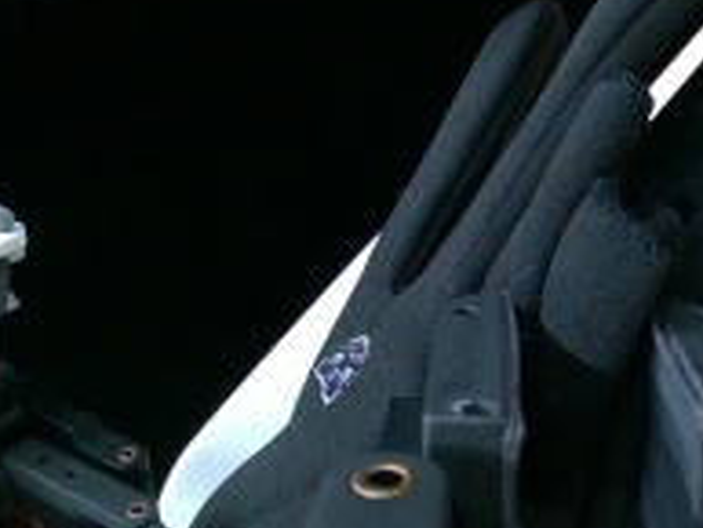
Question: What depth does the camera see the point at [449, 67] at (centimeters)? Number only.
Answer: 102.8

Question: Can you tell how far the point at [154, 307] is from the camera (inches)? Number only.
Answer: 42.1

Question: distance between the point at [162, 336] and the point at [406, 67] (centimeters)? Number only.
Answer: 47.1

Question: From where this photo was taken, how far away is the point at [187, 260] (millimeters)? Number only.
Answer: 1056

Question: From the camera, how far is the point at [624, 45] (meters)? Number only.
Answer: 0.102

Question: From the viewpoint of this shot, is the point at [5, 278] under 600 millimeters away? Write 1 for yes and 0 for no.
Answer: 1

